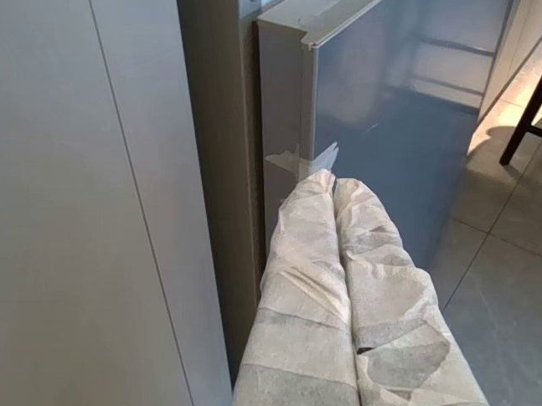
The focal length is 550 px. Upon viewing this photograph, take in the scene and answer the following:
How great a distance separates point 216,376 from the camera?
2.129 ft

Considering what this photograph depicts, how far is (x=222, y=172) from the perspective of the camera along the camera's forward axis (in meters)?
0.49

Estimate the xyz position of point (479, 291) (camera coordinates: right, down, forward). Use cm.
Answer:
(45.4, 19.4, 117.2)

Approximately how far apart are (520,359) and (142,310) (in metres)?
0.87

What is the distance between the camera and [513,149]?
1444mm

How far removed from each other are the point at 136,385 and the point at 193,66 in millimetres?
291

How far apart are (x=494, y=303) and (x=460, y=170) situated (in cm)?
32.8

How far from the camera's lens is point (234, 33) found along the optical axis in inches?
15.63

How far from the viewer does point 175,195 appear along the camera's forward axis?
439 millimetres

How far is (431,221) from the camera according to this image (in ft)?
3.19

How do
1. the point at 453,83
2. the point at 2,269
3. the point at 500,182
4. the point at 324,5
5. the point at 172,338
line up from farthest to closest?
the point at 500,182, the point at 453,83, the point at 172,338, the point at 324,5, the point at 2,269

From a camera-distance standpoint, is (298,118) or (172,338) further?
(172,338)

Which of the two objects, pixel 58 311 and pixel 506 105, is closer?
pixel 58 311

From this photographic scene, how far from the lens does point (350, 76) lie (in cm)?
42.2

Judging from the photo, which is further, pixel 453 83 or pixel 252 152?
pixel 453 83

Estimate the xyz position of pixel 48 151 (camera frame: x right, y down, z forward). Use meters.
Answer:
(-0.127, -0.029, 0.314)

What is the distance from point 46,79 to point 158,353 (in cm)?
30.3

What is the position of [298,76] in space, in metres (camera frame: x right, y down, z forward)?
(0.019, -0.088, 0.388)

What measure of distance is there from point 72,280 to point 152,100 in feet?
0.44

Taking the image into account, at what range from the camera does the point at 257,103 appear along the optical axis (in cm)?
44.4

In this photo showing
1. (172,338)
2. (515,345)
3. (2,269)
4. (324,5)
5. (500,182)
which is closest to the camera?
(2,269)

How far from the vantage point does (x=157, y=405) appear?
552 millimetres

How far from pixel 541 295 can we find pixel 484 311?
0.14 m
